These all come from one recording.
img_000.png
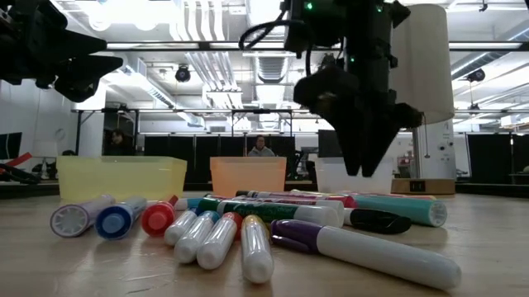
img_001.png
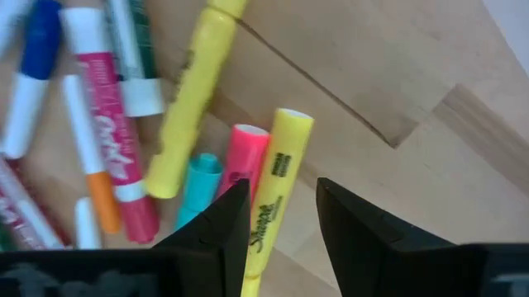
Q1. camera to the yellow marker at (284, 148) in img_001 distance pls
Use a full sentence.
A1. The z-distance from the camera to the yellow marker at (284, 148) in img_001 is 13.0 centimeters.

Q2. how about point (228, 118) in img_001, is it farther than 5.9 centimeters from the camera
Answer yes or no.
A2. yes

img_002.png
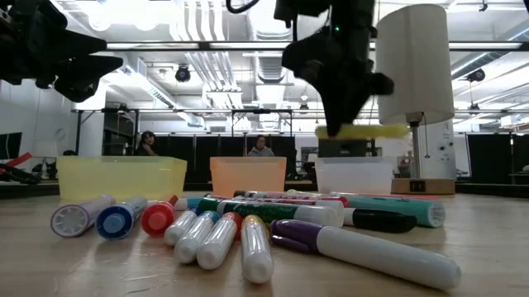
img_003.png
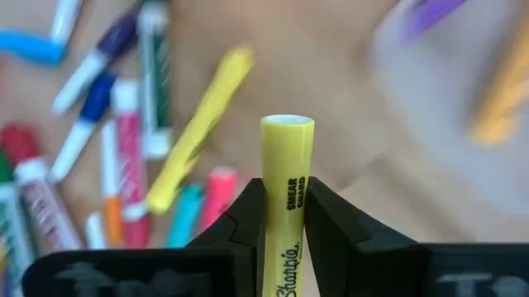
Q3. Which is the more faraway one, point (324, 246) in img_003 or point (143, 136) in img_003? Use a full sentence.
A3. Out of point (324, 246) in img_003 and point (143, 136) in img_003, the one further from the camera is point (143, 136) in img_003.

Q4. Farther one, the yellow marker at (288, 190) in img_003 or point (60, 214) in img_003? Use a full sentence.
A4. Comparing how far the yellow marker at (288, 190) in img_003 and point (60, 214) in img_003 are from the camera, the farther is point (60, 214) in img_003.

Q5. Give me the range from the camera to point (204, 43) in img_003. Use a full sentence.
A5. In camera coordinates, point (204, 43) in img_003 has a depth of 18.1 centimeters.

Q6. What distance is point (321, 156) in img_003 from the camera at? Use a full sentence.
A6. From where the picture was taken, point (321, 156) in img_003 is about 19.5 centimeters away.

